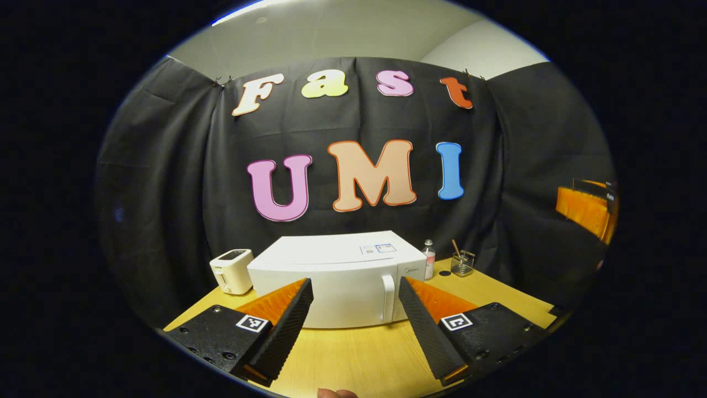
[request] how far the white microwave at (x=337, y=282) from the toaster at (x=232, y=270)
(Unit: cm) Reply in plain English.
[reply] Straight-line distance, the white microwave at (x=337, y=282) to the toaster at (x=232, y=270): 44.3 cm.
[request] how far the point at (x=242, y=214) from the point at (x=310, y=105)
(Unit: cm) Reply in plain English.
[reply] Straight-line distance, the point at (x=242, y=214) to the point at (x=310, y=105): 63.6 cm.
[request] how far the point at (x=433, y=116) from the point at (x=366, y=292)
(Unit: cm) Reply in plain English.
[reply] Straight-line distance, the point at (x=433, y=116) to the point at (x=366, y=292): 84.9 cm.
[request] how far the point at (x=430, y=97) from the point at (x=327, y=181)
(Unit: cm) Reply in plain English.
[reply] Straight-line distance, the point at (x=430, y=97) to the point at (x=327, y=181): 71.2 cm.
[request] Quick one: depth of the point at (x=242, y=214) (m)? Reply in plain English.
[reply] The distance from the camera to the point at (x=242, y=214) is 0.684 m.
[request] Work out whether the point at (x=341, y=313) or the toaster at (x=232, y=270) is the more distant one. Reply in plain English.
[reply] From the camera's viewpoint, the farther of the point at (x=341, y=313) and the toaster at (x=232, y=270) is the toaster at (x=232, y=270).
